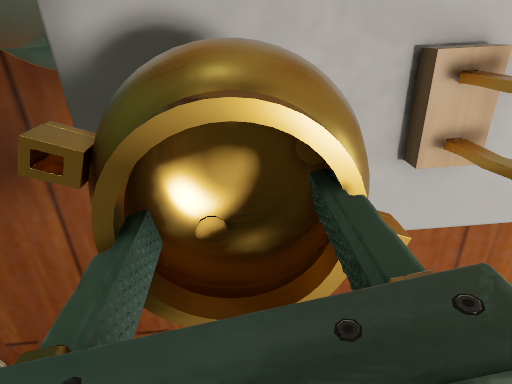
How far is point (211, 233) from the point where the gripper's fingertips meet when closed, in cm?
7.4

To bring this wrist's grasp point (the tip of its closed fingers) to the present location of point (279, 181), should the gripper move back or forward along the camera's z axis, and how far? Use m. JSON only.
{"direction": "forward", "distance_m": 0.065}

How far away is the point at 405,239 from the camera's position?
0.167 m

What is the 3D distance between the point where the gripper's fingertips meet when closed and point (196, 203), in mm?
73

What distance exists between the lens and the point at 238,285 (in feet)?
0.667

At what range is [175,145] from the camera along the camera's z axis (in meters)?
0.201

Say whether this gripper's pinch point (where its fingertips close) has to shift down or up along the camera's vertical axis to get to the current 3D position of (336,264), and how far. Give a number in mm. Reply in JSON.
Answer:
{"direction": "down", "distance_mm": 24}

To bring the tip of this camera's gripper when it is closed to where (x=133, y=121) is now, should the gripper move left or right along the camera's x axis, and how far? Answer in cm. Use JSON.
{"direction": "left", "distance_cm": 3.7}

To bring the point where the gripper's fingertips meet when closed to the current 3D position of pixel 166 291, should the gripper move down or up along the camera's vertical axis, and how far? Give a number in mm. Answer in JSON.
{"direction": "down", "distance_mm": 38}

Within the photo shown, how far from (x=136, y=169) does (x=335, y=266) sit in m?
0.126

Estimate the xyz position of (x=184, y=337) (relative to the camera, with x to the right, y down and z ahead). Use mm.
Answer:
(-14, 28, 63)

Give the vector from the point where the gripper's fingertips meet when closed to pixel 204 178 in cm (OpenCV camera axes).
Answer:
(-2.3, -1.7, 6.1)

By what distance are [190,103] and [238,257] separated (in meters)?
0.135

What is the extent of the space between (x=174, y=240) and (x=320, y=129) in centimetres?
13.4

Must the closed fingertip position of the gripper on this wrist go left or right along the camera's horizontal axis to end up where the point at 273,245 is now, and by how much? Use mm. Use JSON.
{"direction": "right", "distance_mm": 22}

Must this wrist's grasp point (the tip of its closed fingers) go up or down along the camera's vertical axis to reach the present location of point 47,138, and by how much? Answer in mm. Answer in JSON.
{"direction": "up", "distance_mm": 30}

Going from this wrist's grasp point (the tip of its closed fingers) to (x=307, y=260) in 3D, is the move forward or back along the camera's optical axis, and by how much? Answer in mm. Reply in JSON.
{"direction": "forward", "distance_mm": 49}

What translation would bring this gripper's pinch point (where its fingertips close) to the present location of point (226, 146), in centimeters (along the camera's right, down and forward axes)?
(-0.8, -3.6, 5.3)

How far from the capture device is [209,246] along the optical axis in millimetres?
220

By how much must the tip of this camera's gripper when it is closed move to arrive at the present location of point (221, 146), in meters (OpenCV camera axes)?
(-0.011, -0.036, 0.053)
